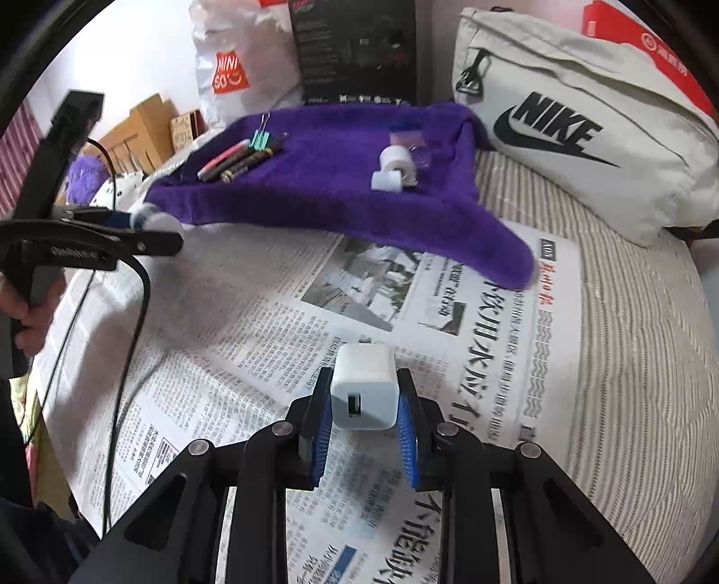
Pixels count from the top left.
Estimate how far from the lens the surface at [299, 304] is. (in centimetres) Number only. 16.8
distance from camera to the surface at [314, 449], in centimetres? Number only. 6.9
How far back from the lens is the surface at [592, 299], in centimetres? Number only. 15.1
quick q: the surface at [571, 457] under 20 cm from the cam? yes
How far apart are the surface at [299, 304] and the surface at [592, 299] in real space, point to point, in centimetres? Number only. 20.7
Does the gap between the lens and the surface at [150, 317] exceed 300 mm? no
